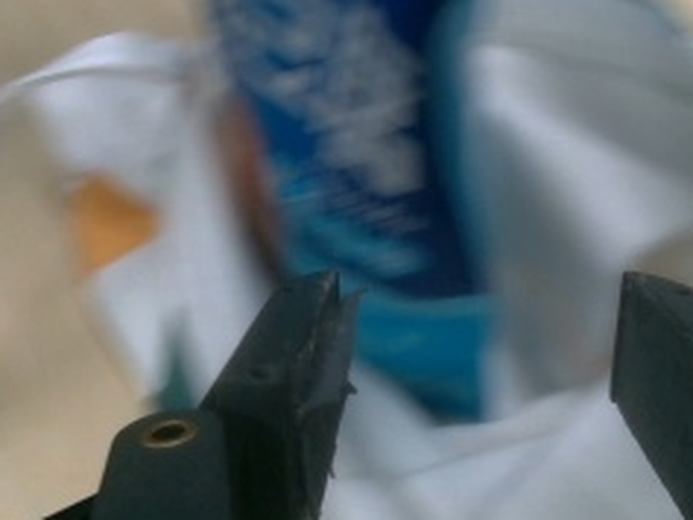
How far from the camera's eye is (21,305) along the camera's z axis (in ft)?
0.976

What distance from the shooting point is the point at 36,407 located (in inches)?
10.42

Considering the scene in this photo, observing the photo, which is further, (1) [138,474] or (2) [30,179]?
(2) [30,179]

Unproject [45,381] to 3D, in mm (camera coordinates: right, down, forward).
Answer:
(-121, 49, 272)

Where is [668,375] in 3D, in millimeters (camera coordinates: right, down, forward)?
(42, 15, 79)

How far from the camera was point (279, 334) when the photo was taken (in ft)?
0.271

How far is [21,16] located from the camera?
0.459 metres

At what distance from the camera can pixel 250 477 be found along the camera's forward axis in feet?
0.238

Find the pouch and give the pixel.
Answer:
[343,112]

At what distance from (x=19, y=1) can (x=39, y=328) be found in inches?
11.49

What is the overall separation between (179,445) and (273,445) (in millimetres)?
11

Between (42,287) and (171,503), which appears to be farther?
(42,287)

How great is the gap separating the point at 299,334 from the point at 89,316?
9.11 inches

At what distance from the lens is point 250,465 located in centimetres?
7.2

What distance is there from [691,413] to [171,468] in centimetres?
5.9

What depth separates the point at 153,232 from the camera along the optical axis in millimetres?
304

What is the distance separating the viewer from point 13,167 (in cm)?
35.8
